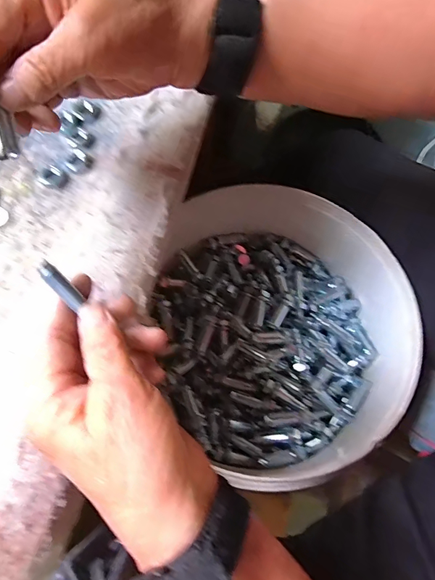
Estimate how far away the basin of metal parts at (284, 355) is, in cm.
46.5
